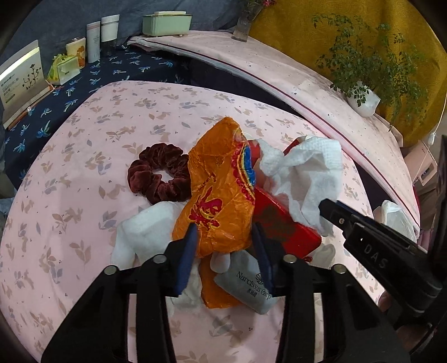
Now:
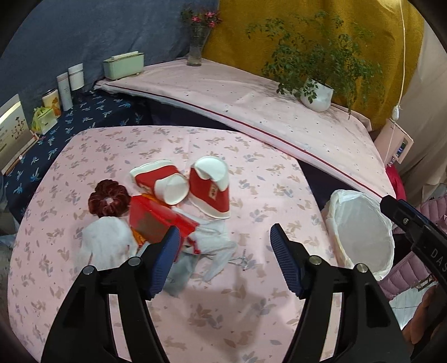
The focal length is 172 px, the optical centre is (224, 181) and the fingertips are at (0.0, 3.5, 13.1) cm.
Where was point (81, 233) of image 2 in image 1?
[113, 223]
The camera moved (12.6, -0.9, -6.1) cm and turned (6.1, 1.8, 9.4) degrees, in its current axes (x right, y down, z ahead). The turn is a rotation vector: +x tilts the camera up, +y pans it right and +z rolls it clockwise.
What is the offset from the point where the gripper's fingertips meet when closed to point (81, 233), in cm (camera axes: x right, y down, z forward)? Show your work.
Match in image 1: (113, 223)
Lens distortion: too large to triangulate
Depth ≈ 20.7 cm
Right of the camera ≈ -24.3 cm
Down from the camera ≈ 9.0 cm
Offset = (right, down, depth) - fingertips = (-24.3, 9.0, 20.7) - (0.0, 3.5, 13.1) = (-24.3, 5.5, 7.6) cm
Would the fingertips close on that exact spot? no
